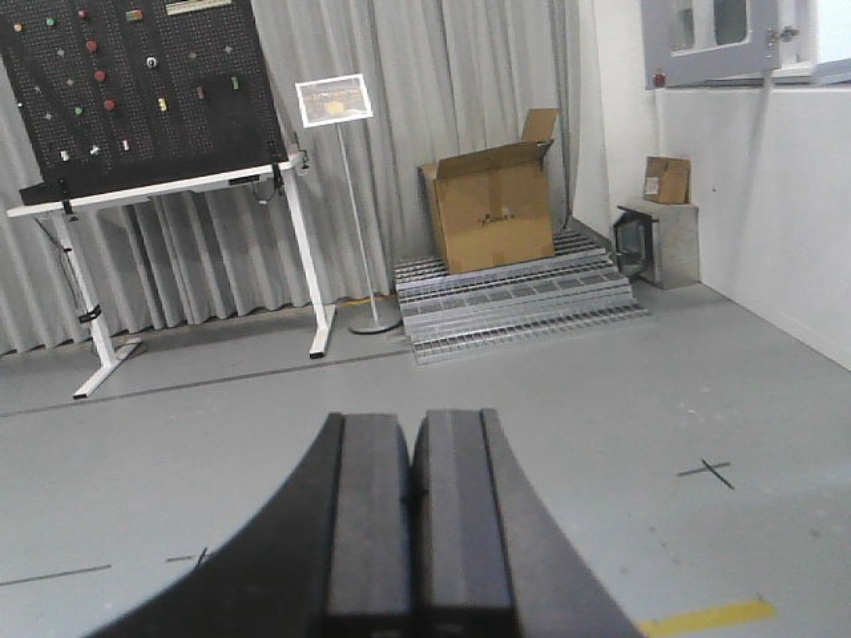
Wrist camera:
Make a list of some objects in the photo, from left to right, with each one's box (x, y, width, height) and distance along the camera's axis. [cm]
- gray curtain: [0, 0, 576, 354]; 327.9 cm
- black pegboard: [0, 0, 285, 203]; 254.6 cm
- white table frame: [8, 156, 327, 243]; 308.6 cm
- white sign stand: [295, 74, 107, 260]; 276.6 cm
- metal grate platform: [396, 231, 254, 133]; 273.1 cm
- large cardboard box: [420, 109, 138, 165]; 284.4 cm
- small cardboard box: [644, 157, 46, 48]; 285.3 cm

